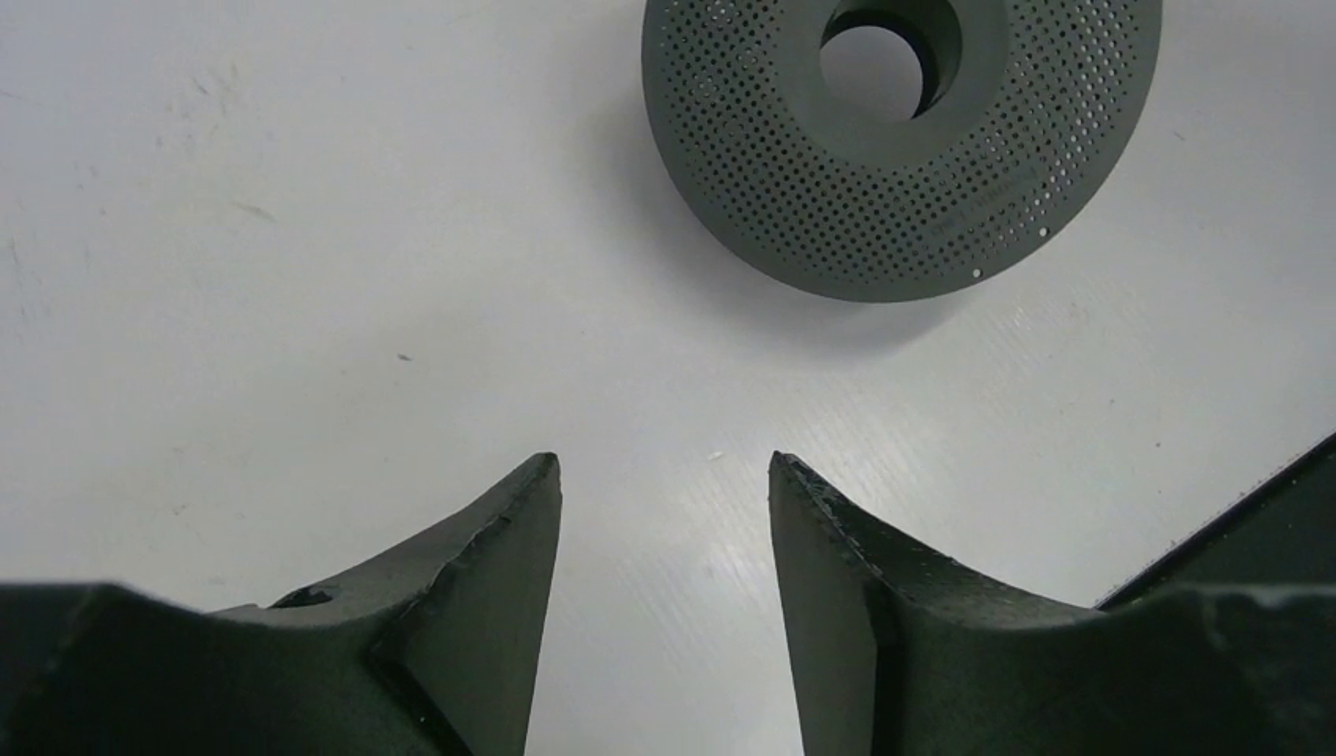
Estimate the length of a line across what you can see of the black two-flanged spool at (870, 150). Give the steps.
Actual span ~ 18.3 cm
Opposite edges: (660, 150), (1122, 150)
Apparent span = 1122 - 660 = 462 px
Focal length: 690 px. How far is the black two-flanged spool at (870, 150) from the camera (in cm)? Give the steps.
Distance = focal length * actual span / apparent span = 690 * 18.3 / 462 = 27.3 cm
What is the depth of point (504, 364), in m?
0.34
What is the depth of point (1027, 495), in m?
0.32
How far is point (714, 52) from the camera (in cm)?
27.2
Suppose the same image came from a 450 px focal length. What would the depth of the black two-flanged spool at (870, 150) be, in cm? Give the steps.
Distance = focal length * actual span / apparent span = 450 * 18.3 / 462 = 17.8 cm
